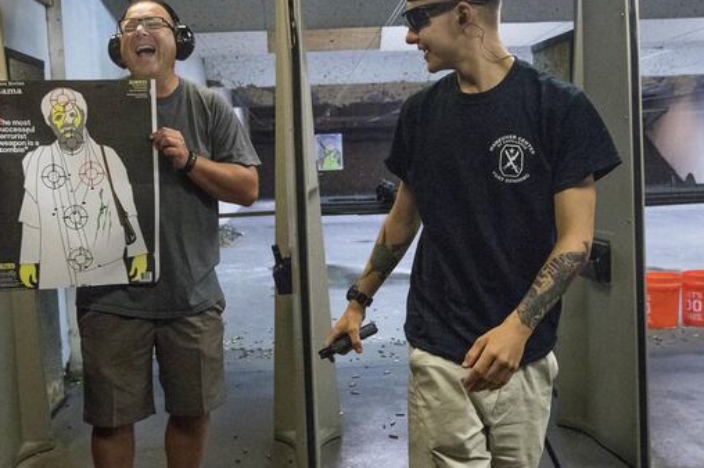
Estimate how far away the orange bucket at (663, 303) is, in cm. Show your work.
Opposite edges: (663, 270), (663, 329)
Physical size ≈ 32.6 cm
Size in the image = 329 - 270 = 59 px
Focal length ≈ 630 px
Depth = focal length * physical size / size in the image = 630 * 32.6 / 59 = 348.1 cm
